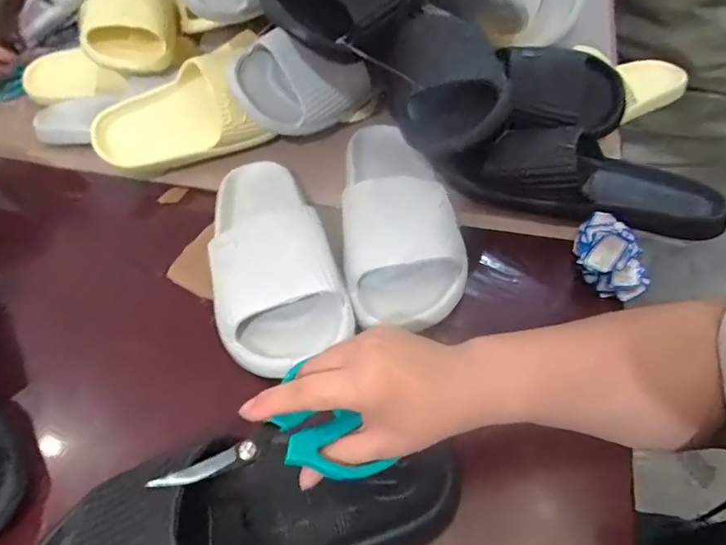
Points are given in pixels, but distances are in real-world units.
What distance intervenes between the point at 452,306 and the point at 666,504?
0.40 metres

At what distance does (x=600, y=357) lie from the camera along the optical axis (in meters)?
0.31

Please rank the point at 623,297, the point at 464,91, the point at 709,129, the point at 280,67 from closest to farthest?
the point at 623,297
the point at 464,91
the point at 280,67
the point at 709,129

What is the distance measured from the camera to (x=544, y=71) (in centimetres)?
48.6

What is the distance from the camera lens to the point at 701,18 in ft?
2.95

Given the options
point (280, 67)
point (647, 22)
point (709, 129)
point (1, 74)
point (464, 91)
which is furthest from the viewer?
point (709, 129)

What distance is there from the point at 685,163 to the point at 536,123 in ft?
3.01

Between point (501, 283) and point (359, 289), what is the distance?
12.9cm

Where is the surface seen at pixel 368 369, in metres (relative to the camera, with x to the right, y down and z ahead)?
(0.003, 0.054, 0.268)

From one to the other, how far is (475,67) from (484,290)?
0.736ft

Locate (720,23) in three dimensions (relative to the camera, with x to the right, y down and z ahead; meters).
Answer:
(0.601, -0.418, 0.811)

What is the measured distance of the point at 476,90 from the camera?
17.97 inches

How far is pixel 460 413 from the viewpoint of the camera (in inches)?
11.05

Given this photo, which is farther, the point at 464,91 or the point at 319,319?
the point at 464,91

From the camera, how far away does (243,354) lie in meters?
0.39

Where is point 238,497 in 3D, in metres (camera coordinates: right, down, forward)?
(-0.083, 0.150, 0.324)

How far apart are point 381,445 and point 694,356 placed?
20.6 centimetres

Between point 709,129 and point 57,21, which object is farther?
point 709,129

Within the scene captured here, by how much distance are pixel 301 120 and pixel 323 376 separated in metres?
0.37

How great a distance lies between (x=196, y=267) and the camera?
475 millimetres

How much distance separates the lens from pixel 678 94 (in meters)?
0.57

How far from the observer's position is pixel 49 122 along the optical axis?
630 mm

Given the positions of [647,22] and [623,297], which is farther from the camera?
[647,22]
